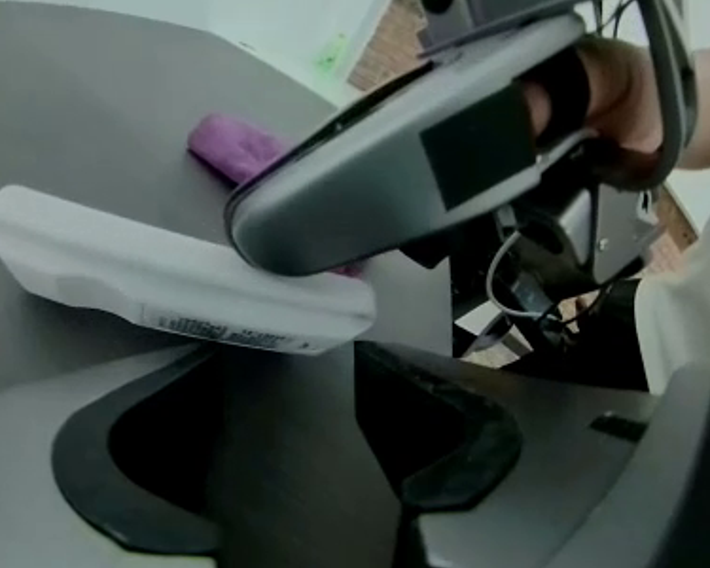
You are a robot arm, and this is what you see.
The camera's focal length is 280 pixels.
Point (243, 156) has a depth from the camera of 17.0 cm.
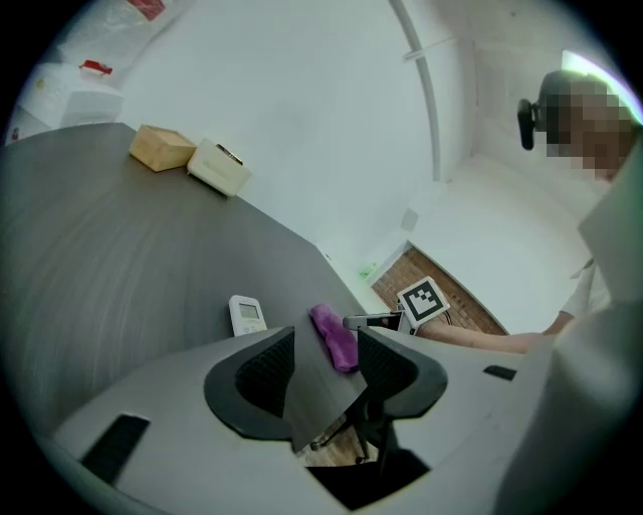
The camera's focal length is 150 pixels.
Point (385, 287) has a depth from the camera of 168.8 cm.
